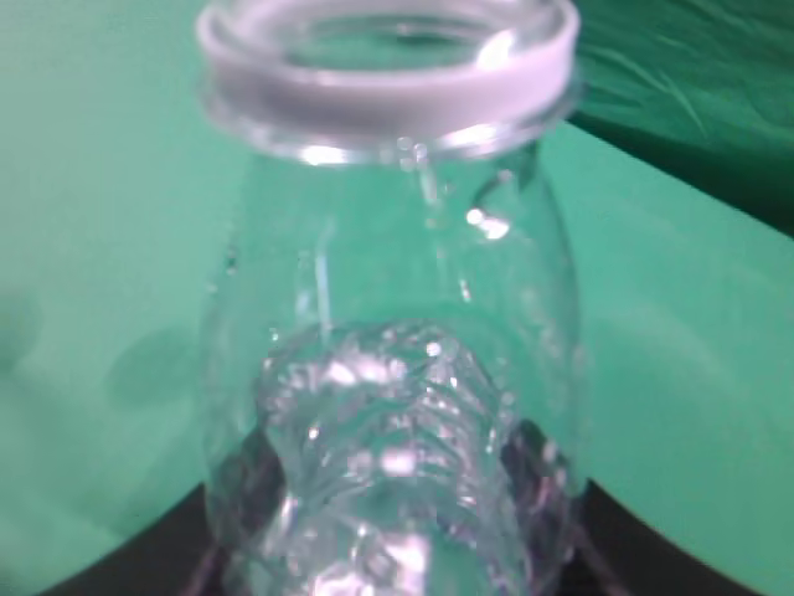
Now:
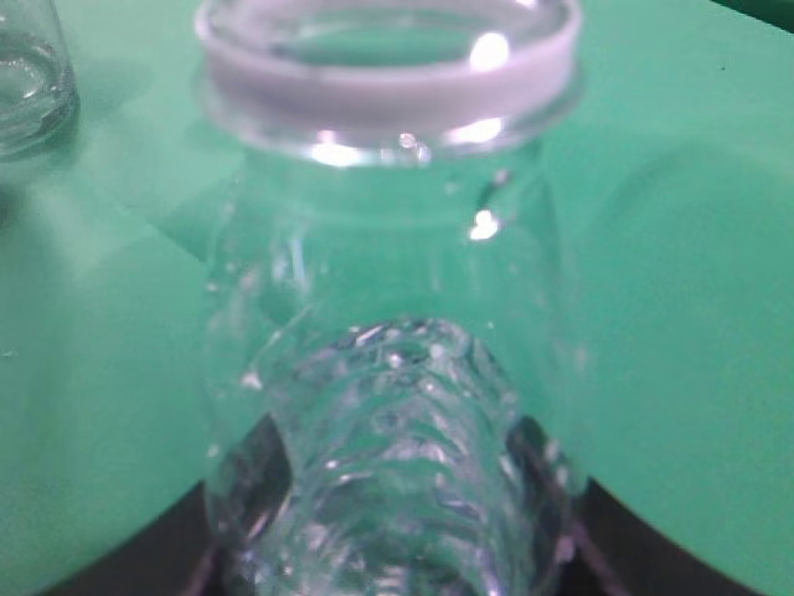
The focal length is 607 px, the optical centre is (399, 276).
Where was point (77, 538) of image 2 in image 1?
out of view
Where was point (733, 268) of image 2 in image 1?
[631, 462]
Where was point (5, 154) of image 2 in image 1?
out of view
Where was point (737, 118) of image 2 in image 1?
[610, 276]
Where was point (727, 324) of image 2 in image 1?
hidden
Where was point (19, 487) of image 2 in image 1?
out of view
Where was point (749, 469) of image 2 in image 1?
out of view
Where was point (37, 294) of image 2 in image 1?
out of view
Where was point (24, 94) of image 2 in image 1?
out of view
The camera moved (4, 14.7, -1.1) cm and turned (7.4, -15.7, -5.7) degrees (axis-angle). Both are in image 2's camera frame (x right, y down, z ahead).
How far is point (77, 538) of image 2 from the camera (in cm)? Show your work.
In image 1: out of view, so can't triangulate
Depth by eye ~ 18.8 cm
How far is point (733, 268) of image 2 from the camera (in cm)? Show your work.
In image 1: (631, 462)
Lens distortion: small
With the camera's turn undone = (631, 462) rotated by (-7.4, 15.7, 5.7) degrees = (842, 629)
Parallax in y = 629 - 268 = 361 px
Pixels from centre = 629 - 276 = 353 px
Depth = (focal length * move down - pixels from centre * move ahead) / parallax = (607 * 14.7 - 353 * (-1.1)) / 361 = (8922.9 - (-388.3)) / 361 = 9311.2 / 361 = 25.8 cm
